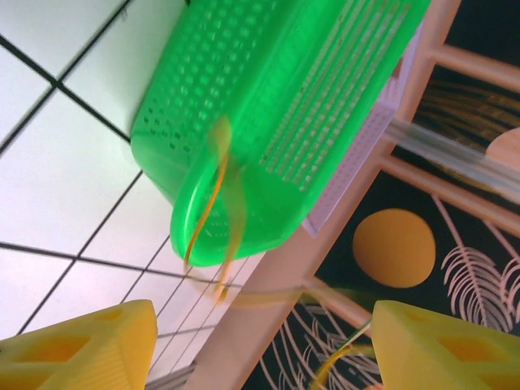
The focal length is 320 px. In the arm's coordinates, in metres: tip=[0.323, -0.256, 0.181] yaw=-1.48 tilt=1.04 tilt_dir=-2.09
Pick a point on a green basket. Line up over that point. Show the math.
Green basket: pixel (267, 97)
Where the gripper would land: left of the image
Offset right in the image ≈ 0.227 m
Offset up in the image ≈ -0.144 m
Image right, in the arm's axes = (cos(yaw), sin(yaw)) = (cos(-1.48), sin(-1.48)) = (0.091, -0.996)
Image up, in the arm's axes = (-sin(yaw), cos(yaw)) = (0.996, 0.091)
Move = offset right * image right + offset up * image up = 0.227 * (0.091, -0.996) + (-0.144) * (0.996, 0.091) = (-0.123, -0.239) m
New position = tip + move = (0.323, -0.256) + (-0.123, -0.239) = (0.200, -0.495) m
Length of the move = sqrt((-0.123)^2 + (-0.239)^2) = 0.269 m
Already lined up (within 0.02 m)? 0.269 >= 0.02, so no
